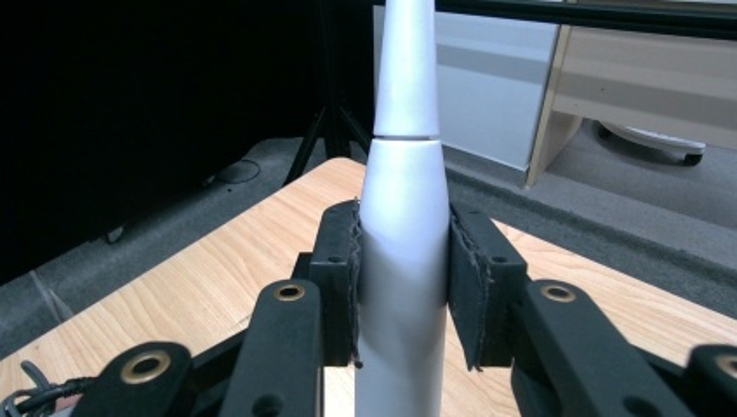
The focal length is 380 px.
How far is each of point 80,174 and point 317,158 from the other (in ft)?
2.959

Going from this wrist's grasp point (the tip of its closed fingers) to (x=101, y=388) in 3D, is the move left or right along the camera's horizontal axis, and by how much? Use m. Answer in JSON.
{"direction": "left", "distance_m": 0.046}

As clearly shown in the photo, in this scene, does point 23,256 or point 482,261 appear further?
point 23,256

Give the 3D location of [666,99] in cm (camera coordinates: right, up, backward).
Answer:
(83.4, 30.3, -104.6)

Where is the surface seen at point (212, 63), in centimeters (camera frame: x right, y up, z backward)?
(-54.9, 51.4, -133.4)

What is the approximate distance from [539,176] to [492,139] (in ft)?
0.783

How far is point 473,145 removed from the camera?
1.506 meters

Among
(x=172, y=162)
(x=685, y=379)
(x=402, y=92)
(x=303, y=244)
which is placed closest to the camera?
(x=685, y=379)

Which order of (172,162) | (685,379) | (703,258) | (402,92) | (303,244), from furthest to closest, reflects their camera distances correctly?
(172,162) > (703,258) > (303,244) > (402,92) > (685,379)

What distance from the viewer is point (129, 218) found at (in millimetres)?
1344

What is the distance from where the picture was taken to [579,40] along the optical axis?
1096 mm

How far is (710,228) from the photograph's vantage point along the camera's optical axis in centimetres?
120.0

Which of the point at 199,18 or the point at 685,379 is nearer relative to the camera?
the point at 685,379

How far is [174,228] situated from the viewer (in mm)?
1433

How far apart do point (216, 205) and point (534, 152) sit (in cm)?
123.7

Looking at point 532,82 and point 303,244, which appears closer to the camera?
point 303,244

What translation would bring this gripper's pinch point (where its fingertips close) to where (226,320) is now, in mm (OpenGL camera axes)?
(-151, -107, -266)

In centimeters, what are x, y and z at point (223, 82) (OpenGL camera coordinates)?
(-53.5, 46.5, -139.3)

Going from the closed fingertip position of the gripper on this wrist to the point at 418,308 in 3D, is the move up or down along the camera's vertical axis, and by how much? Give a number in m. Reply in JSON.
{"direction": "down", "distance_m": 0.018}

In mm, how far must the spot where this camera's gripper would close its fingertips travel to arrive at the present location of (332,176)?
458

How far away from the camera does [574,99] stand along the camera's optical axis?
3.895 ft

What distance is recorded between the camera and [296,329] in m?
0.060

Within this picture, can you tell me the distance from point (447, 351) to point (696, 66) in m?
1.123

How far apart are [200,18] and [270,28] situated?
10.97 inches

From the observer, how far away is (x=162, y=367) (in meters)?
0.056

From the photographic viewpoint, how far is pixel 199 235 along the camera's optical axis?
4.574ft

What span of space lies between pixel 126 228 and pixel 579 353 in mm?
1697
